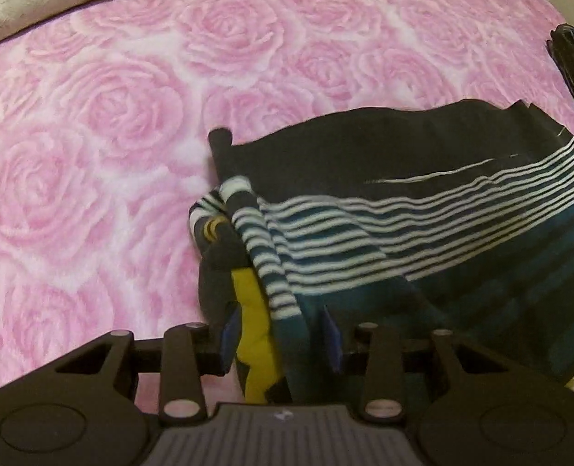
The spot at pixel [364, 346] sits four inches from the camera.
Taking depth into account, the spot at pixel [271, 170] and the spot at pixel [364, 346] are six inches apart.
A string stretched from the spot at pixel [91, 119] to the spot at pixel [239, 81] would measure five inches.
The distance from the camera to the spot at pixel [239, 81] is eleven inches.
